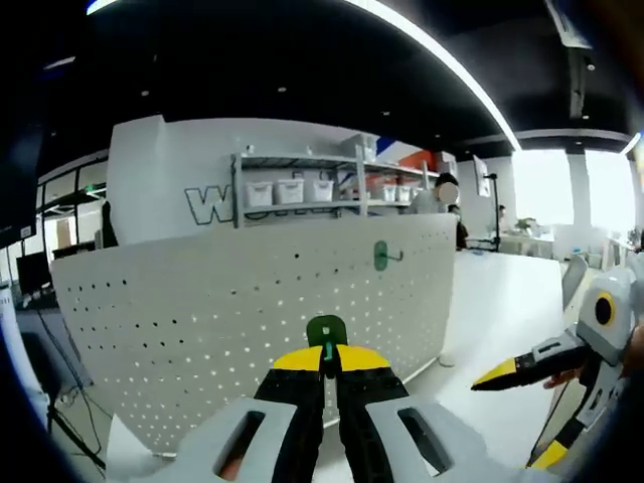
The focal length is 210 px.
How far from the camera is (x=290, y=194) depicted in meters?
2.182

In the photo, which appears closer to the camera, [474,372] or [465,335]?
[474,372]

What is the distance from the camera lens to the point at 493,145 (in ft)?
11.084

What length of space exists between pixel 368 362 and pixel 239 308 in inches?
7.00

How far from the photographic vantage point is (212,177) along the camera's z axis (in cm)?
229.0

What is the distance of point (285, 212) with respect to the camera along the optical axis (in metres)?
2.819

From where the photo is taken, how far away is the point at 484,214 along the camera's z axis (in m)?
3.891

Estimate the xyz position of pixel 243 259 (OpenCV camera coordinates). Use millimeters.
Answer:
(-87, 14, 215)

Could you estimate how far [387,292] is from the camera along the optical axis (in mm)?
323

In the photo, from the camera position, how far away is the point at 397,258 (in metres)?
0.326

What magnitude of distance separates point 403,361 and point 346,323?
0.202 m

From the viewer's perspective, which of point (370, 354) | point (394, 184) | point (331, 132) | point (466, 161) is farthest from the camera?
point (466, 161)

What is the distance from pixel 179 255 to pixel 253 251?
8.1 centimetres

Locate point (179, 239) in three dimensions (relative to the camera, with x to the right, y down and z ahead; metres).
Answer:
(-0.148, -0.006, 0.181)

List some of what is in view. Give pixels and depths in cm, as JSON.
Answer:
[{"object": "green hook", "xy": [326, 330], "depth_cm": 12.1}, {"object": "white pegboard", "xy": [232, 322], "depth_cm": 21.4}]

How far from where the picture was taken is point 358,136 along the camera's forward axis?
2.661 m

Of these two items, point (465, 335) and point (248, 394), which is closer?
point (248, 394)

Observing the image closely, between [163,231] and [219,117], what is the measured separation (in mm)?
1625
